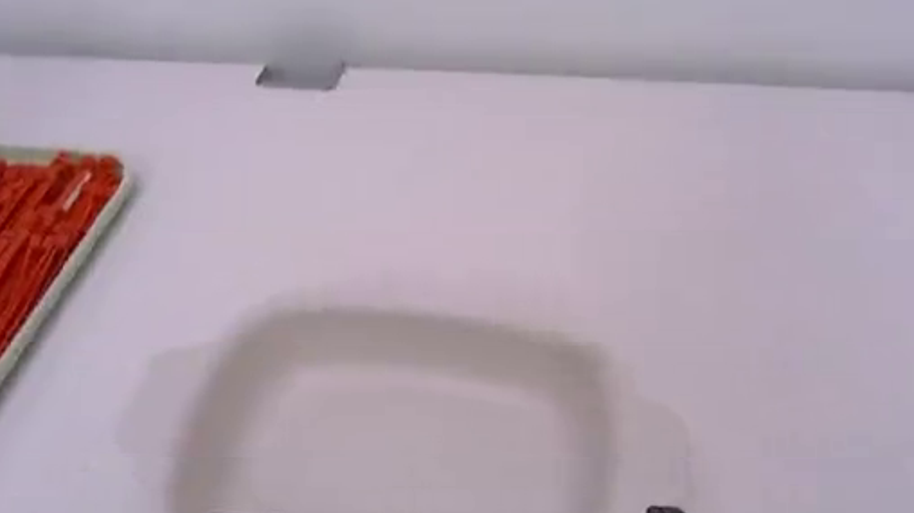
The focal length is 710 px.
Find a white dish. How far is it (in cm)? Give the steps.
Pixel: (429, 472)
Endpoints: (188, 443), (663, 500)
Size in the image = √((663 - 188)² + (500 - 443)²) = 478 px
Actual size ≈ 20.0 cm
Distance = focal length · actual size / size in the image = 710 · 20.0 / 478 = 29.7 cm
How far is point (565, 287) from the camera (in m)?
0.39
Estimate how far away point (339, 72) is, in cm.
54.7
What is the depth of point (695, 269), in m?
0.40
